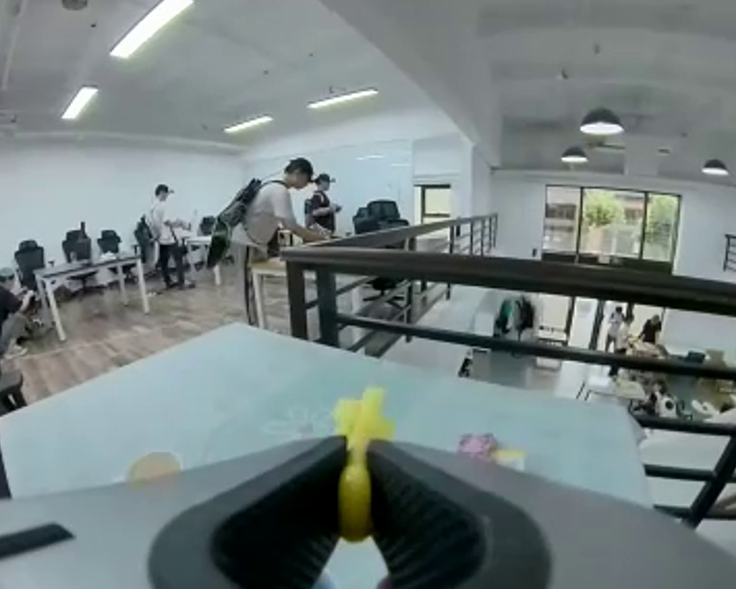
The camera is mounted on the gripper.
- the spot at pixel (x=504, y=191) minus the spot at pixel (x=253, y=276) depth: 13 ft
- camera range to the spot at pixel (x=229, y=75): 13 ft
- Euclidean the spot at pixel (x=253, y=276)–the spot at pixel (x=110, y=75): 14 ft
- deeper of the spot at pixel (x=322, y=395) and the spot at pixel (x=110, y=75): The spot at pixel (x=110, y=75)
